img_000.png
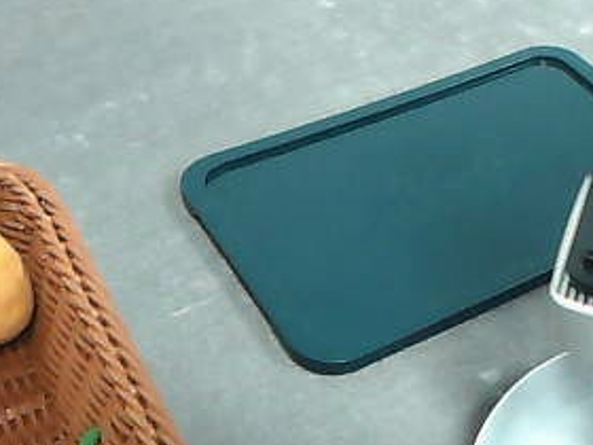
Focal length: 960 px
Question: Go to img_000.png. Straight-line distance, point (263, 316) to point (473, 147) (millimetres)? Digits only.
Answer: 169

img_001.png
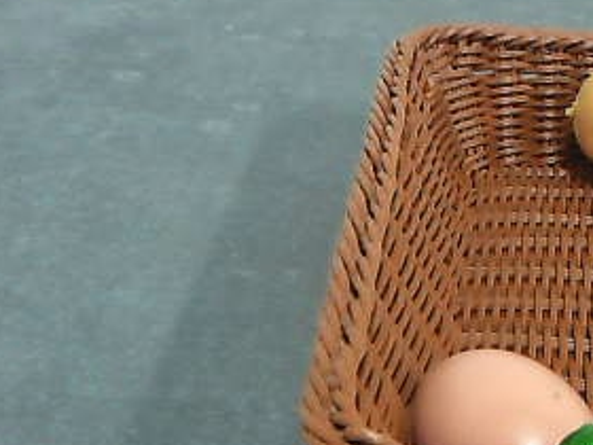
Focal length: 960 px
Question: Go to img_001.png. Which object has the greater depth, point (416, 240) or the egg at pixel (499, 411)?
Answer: point (416, 240)

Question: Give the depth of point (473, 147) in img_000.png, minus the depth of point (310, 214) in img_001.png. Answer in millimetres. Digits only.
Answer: 140

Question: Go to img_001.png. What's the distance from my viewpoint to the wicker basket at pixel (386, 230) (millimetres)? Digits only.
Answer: 283

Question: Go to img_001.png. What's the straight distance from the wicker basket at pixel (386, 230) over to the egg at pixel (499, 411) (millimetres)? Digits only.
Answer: 71

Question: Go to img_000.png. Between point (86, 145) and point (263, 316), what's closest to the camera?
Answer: point (263, 316)

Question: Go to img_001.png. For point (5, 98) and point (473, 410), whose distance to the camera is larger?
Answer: point (5, 98)

